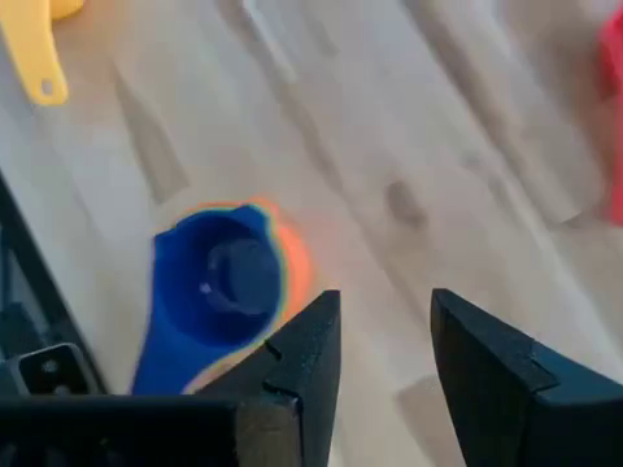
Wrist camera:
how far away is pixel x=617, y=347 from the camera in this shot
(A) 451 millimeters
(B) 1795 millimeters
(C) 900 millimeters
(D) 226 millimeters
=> D
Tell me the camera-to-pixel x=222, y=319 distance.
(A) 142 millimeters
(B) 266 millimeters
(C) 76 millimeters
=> B
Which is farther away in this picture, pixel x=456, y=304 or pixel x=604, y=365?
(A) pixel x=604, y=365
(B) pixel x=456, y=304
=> A
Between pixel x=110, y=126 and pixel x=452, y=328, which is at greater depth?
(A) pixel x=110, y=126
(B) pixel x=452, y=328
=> A
